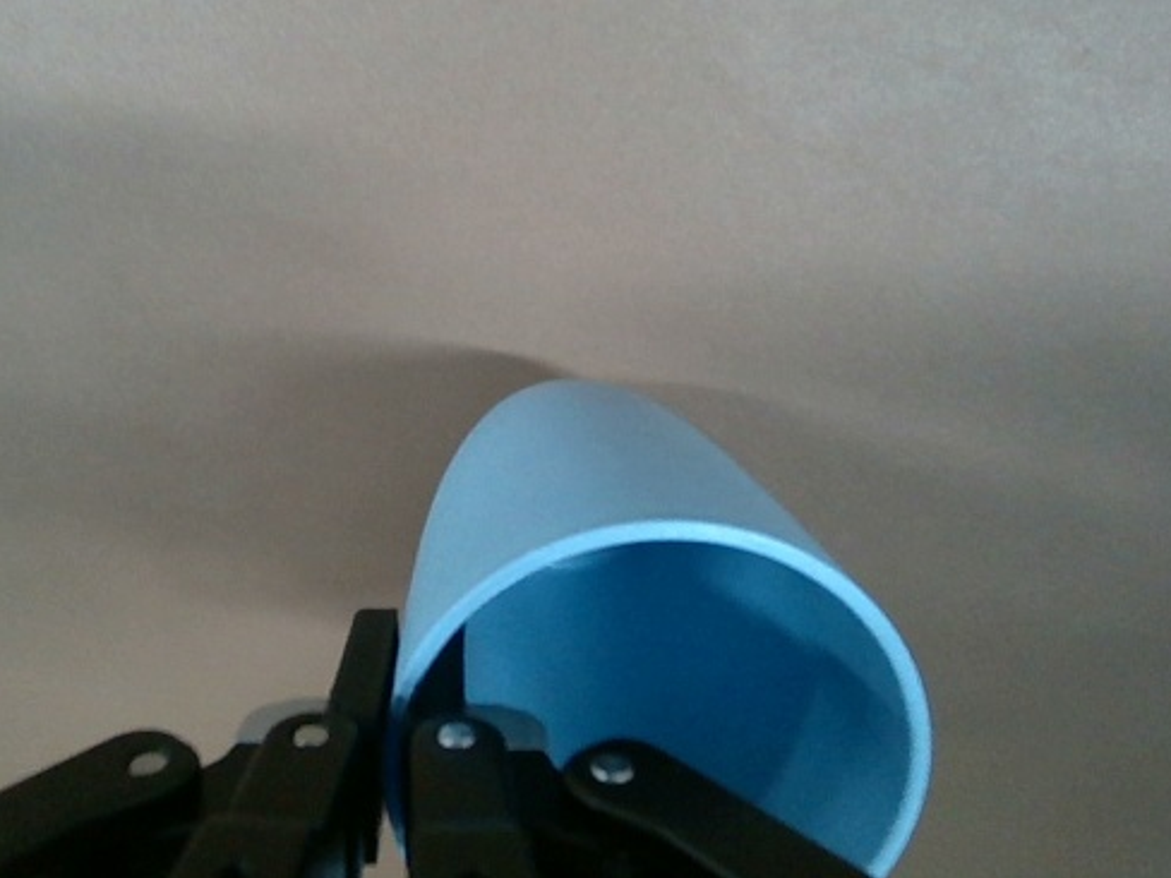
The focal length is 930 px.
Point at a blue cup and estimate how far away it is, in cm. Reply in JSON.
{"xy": [637, 598], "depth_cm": 22.9}
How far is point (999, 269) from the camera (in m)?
0.23
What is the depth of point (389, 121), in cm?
22.9
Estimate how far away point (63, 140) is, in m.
0.23
